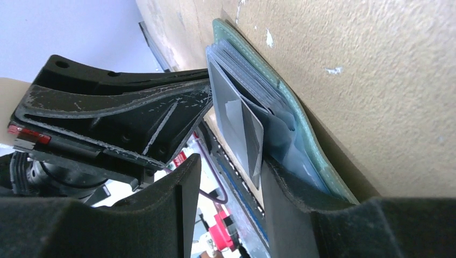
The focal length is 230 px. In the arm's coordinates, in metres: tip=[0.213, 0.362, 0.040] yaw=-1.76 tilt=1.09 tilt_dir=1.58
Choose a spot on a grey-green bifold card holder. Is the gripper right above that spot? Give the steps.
Grey-green bifold card holder: pixel (263, 123)
Going straight down, the gripper lands at: (237, 152)
Offset right in the picture ≈ 0.008 m
Offset up in the picture ≈ 0.039 m
Picture right, in the arm's axes = (cos(yaw), sin(yaw)) = (cos(-1.76), sin(-1.76)) = (-0.188, -0.982)
Picture up, in the arm's axes = (-sin(yaw), cos(yaw)) = (0.982, -0.188)
Move = offset right × picture right + offset up × picture up = 0.008 × (-0.188, -0.982) + 0.039 × (0.982, -0.188) = (0.037, -0.015) m
New position = tip + move = (0.213, 0.362) + (0.037, -0.015) = (0.250, 0.347) m
Distance to move = √(0.037² + (-0.015)²) = 0.040 m
Lined up (within 0.02 m)? 0.040 ≥ 0.02, so no
